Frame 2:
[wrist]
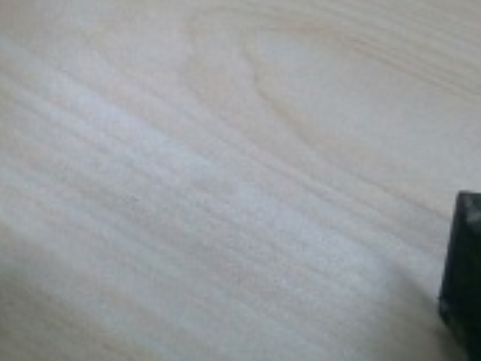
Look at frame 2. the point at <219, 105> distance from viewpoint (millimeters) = 123
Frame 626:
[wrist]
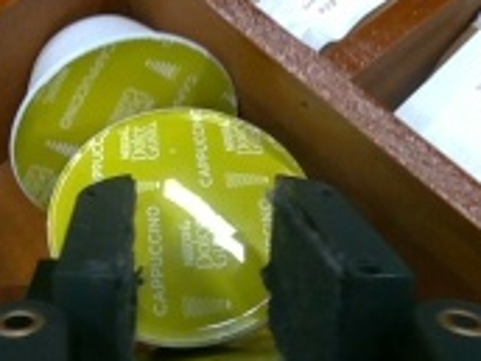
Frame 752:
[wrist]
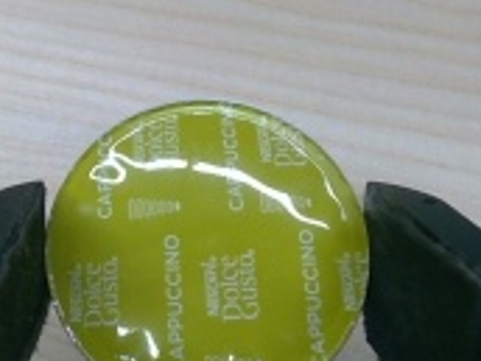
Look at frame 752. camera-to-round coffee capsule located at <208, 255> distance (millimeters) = 86
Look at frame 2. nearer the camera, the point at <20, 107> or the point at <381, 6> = point at <20, 107>
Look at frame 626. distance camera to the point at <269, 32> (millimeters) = 125
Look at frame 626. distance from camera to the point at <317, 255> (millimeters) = 77
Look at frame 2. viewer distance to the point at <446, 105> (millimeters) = 129
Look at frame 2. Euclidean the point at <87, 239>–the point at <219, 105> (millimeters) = 38
